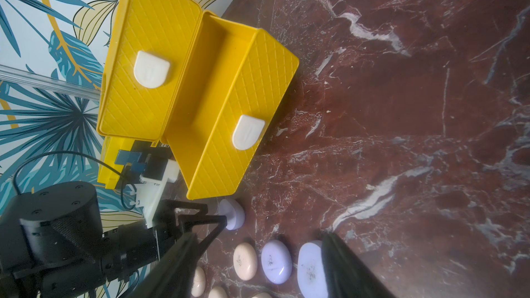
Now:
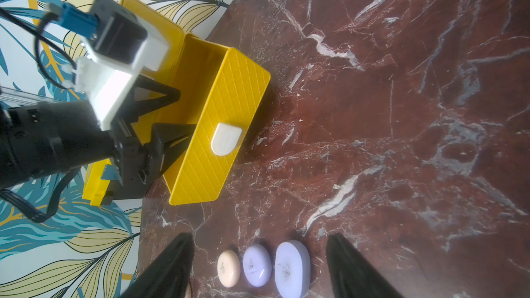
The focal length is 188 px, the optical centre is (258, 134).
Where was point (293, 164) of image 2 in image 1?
[318, 159]
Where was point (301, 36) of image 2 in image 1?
[331, 15]
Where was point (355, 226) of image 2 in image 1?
[392, 232]
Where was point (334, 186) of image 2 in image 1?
[367, 186]
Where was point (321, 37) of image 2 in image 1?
[356, 16]
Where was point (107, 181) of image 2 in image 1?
[121, 166]
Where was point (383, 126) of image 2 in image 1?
[433, 122]
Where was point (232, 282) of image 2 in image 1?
[249, 275]
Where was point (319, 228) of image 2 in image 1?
[347, 230]
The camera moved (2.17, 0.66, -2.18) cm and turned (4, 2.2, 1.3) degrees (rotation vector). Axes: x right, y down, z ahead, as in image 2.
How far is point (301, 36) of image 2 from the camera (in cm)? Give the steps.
Same point in image 1: (331, 15)
Lens distortion: small, but non-square pixels can throw off triangulation
Estimated depth ≈ 31.5 cm
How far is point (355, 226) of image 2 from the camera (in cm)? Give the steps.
Same point in image 1: (392, 232)
Lens distortion: small, but non-square pixels can throw off triangulation
Estimated depth ≈ 20.9 cm
